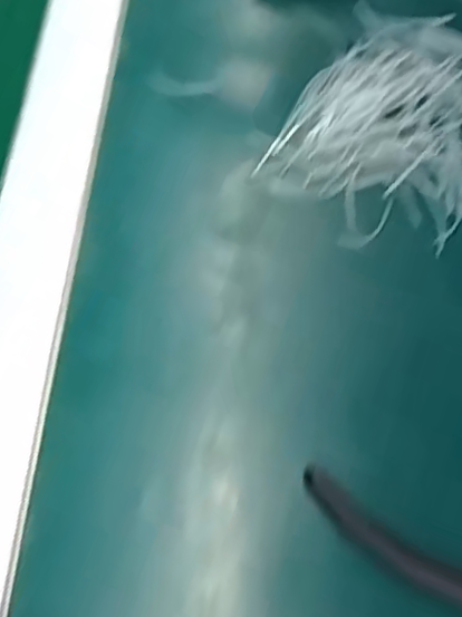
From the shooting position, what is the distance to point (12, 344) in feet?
1.090

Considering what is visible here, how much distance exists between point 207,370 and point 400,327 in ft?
0.294

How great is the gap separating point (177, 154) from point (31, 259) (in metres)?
0.085

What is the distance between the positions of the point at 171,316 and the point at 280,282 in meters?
0.052

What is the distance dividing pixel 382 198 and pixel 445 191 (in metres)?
0.032

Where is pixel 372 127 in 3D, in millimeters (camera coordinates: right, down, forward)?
(73, -93, 364)

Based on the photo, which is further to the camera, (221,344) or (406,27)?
(406,27)

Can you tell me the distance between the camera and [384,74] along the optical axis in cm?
37.7

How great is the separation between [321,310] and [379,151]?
0.295 ft

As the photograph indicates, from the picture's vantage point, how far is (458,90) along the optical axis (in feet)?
1.220

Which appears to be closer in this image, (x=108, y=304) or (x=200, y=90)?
(x=108, y=304)

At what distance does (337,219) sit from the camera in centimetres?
35.0

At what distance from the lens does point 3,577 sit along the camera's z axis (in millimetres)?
288

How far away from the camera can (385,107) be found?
0.368 metres

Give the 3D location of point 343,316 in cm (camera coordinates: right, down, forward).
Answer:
(5.2, 0.3, 33.7)

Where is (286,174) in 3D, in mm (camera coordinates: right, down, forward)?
(27, -67, 358)

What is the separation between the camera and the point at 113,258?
0.345 m

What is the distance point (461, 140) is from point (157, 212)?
159 millimetres

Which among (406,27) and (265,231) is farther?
(406,27)

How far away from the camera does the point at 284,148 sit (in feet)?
1.188

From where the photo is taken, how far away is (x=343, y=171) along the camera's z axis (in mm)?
356
